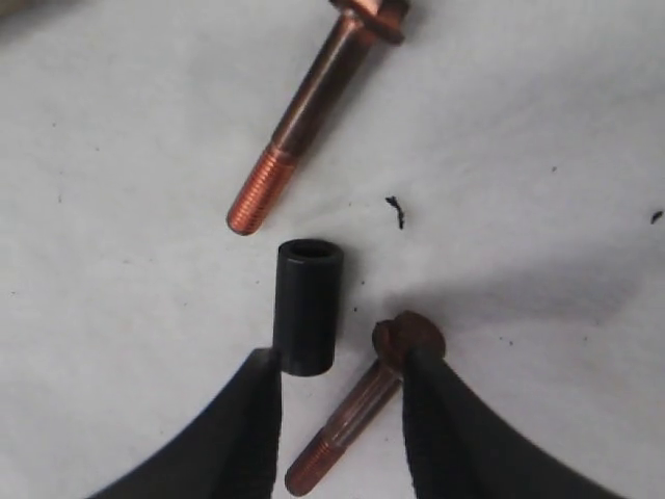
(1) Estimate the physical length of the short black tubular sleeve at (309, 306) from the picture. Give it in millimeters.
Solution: 38
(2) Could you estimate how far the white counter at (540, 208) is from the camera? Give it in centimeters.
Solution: 12.7
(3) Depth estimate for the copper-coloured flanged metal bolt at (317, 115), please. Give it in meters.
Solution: 0.126
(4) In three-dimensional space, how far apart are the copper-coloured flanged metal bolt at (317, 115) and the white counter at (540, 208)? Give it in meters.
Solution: 0.060
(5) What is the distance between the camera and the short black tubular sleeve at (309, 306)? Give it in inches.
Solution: 5.4
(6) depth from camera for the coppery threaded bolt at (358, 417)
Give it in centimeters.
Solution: 14.8
